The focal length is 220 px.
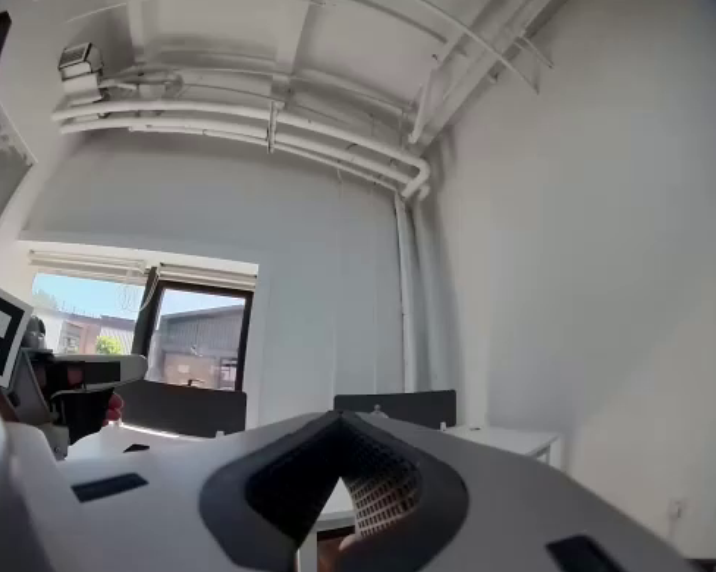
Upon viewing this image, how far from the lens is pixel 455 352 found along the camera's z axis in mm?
1676

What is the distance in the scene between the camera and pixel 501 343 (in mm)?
1343

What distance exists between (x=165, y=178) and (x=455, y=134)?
2.634 meters

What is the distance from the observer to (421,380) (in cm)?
147.4

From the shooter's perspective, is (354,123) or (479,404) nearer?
(479,404)

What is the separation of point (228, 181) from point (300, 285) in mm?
984

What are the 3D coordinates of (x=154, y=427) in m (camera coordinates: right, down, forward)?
(-0.984, 0.675, 0.704)

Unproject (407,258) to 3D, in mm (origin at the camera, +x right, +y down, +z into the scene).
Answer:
(402, -224, 1799)

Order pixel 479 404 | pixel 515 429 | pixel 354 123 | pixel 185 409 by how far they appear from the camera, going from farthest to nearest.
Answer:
pixel 354 123, pixel 479 404, pixel 515 429, pixel 185 409

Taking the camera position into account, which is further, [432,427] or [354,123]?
[354,123]

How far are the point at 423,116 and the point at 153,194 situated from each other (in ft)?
7.067

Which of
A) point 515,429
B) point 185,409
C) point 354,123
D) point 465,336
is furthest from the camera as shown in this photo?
point 354,123

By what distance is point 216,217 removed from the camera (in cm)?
131.8

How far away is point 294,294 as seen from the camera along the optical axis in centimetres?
137.4

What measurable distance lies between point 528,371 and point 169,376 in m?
2.276

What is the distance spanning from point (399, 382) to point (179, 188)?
83.16 inches

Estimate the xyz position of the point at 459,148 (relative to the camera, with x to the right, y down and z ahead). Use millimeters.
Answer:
(1003, -1351, 1920)

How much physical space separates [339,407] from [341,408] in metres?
0.011

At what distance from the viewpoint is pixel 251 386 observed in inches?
42.19

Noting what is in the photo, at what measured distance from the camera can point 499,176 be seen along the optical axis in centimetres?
150.4

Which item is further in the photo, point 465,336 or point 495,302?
point 465,336

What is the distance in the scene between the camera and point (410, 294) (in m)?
1.658

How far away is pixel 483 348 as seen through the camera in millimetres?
1465
